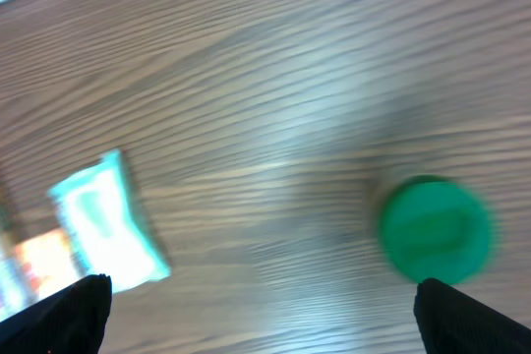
**Question:** fingertips to the green-lidded jar near (435, 225) under 20 centimeters?
**Answer:** yes

**Question:** How far must the fingertips go to be at the green packet near (100, 216)?
**Answer:** around 25.9 centimeters

